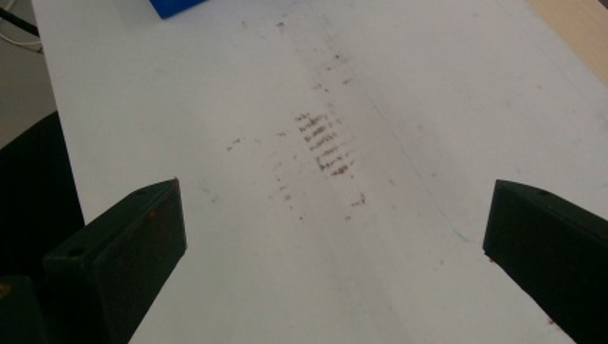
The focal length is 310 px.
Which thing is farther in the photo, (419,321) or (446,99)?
(446,99)

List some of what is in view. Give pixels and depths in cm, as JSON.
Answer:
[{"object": "stained white sheet", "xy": [323, 144], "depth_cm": 29.9}]

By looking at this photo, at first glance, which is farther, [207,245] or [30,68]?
[30,68]

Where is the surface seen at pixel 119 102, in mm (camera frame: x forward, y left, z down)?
(330, 195, -75)

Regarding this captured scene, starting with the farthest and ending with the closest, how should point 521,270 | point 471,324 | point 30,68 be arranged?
point 30,68, point 471,324, point 521,270

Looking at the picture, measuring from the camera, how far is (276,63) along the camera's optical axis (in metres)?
0.330

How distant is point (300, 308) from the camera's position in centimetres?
25.9

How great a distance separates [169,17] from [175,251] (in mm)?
357

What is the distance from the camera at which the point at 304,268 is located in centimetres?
26.8

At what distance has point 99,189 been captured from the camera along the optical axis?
0.302 metres

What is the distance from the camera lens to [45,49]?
0.357m

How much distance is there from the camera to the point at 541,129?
11.34 inches

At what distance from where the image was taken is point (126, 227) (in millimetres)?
67

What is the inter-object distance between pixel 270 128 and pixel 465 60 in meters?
0.210

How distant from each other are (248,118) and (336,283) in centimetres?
17.7

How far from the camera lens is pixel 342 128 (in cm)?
30.3

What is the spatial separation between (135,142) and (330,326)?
0.837 ft

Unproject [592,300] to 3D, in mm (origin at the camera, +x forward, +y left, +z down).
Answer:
(65, -60, 27)
